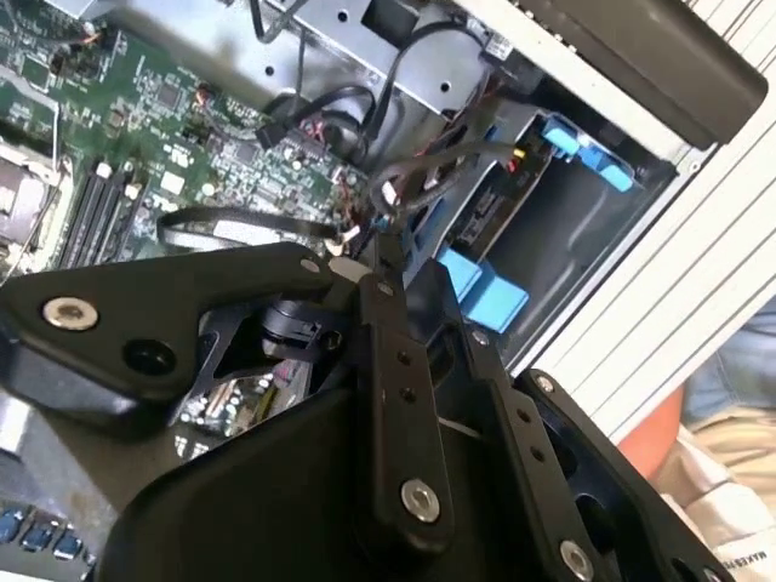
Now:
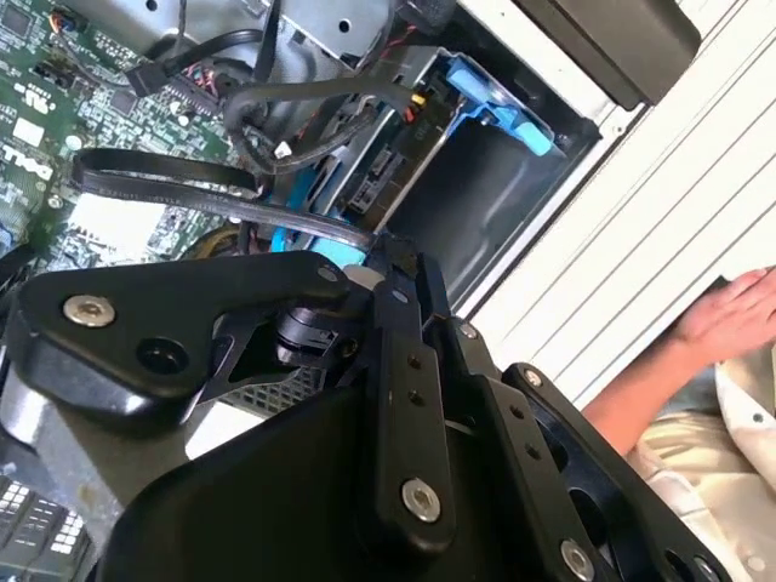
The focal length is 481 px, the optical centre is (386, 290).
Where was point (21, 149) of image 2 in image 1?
[166, 197]
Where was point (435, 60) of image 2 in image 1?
[533, 120]
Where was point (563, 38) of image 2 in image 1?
[643, 98]
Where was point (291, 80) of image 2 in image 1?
[384, 123]
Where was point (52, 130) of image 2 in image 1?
[190, 179]
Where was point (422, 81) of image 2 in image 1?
[521, 138]
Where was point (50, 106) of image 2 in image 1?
[190, 160]
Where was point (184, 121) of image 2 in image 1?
[298, 166]
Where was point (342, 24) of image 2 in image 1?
[443, 86]
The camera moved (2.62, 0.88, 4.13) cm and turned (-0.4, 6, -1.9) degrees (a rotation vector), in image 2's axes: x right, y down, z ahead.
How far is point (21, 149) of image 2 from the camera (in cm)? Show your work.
Same point in image 1: (166, 197)
Lens distortion: small
Corrected for the turn = (166, 197) rotated by (0.4, -6, 1.9) degrees = (105, 180)
Shift in x = 105 - 21 = 84 px
Pixels from centre = 105 - 386 = -281 px
Depth = (focal length × move right - pixels from centre × move ahead) / shift = (481 × 2.62 - (-281) × 4.13) / 84 = (1260.22 - (-1160.53)) / 84 = 2420.75 / 84 = 28.8 cm
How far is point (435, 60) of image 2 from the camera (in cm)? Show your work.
Same point in image 1: (533, 120)
Lens distortion: small
Corrected for the turn = (533, 120) rotated by (0.4, -6, 1.9) degrees = (485, 125)
Shift in y = 125 - 60 = 65 px
Pixels from centre = 125 - 290 = -165 px
Depth = (focal length × move down - pixels from centre × move ahead) / shift = (481 × 0.88 - (-165) × 4.13) / 65 = (423.28 - (-681.45)) / 65 = 1104.73 / 65 = 17.0 cm
